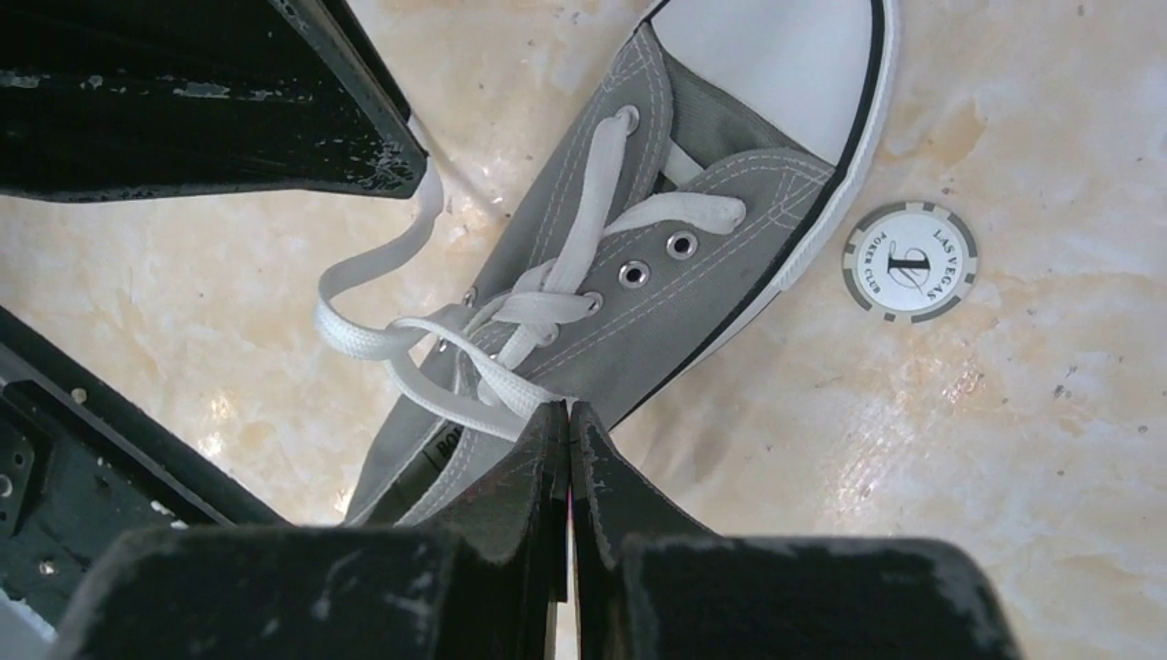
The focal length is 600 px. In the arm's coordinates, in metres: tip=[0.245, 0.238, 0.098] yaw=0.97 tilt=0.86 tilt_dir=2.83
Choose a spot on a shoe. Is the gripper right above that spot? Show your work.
Shoe: at (687, 275)
Where the gripper would land: (615, 389)
Error right in the picture ≈ 0.023 m
Error up in the picture ≈ 0.037 m
Picture right, in the arm's axes = (cos(yaw), sin(yaw)) = (cos(0.97), sin(0.97)) = (0.565, 0.825)
Picture up, in the arm's axes = (-sin(yaw), cos(yaw)) = (-0.825, 0.565)
Move = error right × picture right + error up × picture up = 0.023 × (0.565, 0.825) + 0.037 × (-0.825, 0.565) = (-0.018, 0.040) m
Goal = tip + move = (0.245, 0.238) + (-0.018, 0.040) = (0.227, 0.278) m
Distance to move = √((-0.018)² + 0.040²) = 0.044 m
Lined up (within 0.02 m)? 0.044 ≥ 0.02, so no
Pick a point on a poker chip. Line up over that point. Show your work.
Poker chip: at (911, 260)
Where the gripper would land: (615, 389)
Error right in the picture ≈ 0.092 m
Error up in the picture ≈ 0.044 m
Picture right, in the arm's axes = (cos(yaw), sin(yaw)) = (cos(0.97), sin(0.97)) = (0.565, 0.825)
Picture up, in the arm's axes = (-sin(yaw), cos(yaw)) = (-0.825, 0.565)
Move = error right × picture right + error up × picture up = 0.092 × (0.565, 0.825) + 0.044 × (-0.825, 0.565) = (0.016, 0.101) m
Goal = tip + move = (0.245, 0.238) + (0.016, 0.101) = (0.261, 0.339) m
Distance to move = √(0.016² + 0.101²) = 0.102 m
Lined up before moving (within 0.02 m)? 0.102 ≥ 0.02, so no
